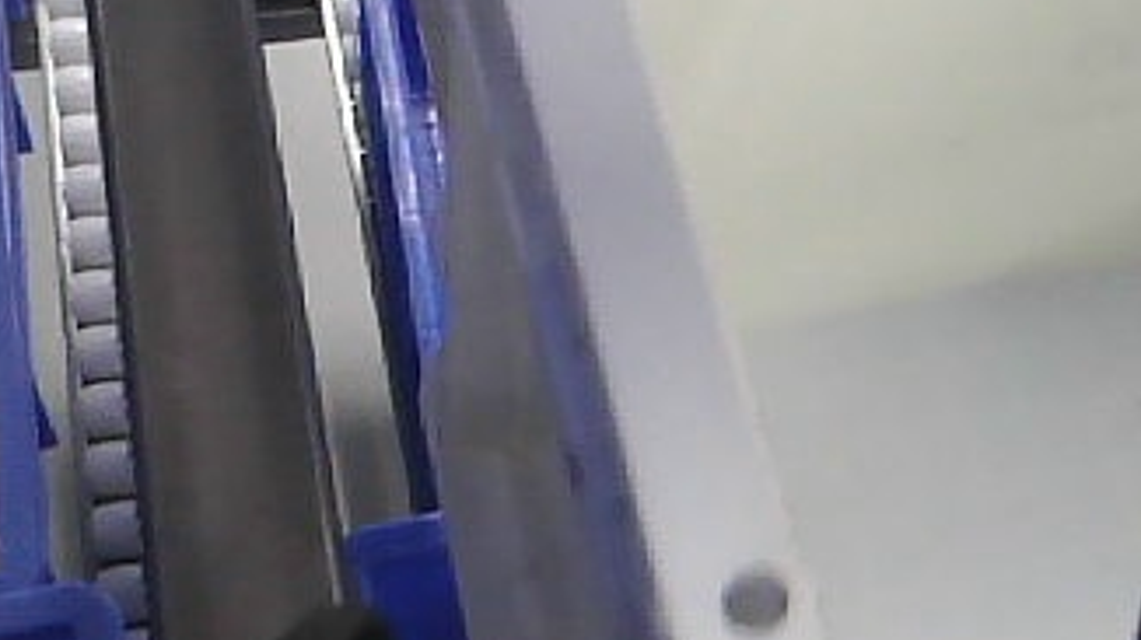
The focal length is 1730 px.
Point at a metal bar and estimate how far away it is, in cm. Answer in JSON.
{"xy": [236, 487], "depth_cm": 36.8}
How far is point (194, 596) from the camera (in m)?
0.365
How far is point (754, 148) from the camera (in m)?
0.349
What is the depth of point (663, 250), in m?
0.194
